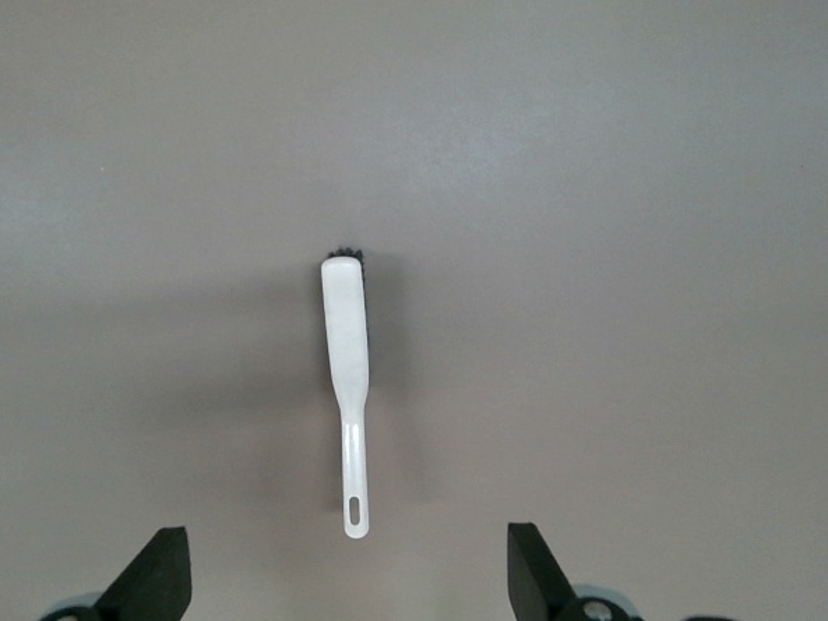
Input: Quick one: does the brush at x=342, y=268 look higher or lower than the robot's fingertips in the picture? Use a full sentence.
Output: The brush at x=342, y=268 is higher in the picture.
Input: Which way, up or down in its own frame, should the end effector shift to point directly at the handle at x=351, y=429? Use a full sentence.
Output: Move the gripper down.
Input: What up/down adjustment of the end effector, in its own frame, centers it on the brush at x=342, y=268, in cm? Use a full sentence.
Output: Move 8.3 centimetres up.
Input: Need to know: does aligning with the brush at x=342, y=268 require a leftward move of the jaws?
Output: yes
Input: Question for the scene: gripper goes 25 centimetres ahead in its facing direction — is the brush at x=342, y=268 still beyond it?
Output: yes
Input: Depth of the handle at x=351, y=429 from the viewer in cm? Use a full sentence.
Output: The handle at x=351, y=429 sits 55.9 centimetres from the camera.
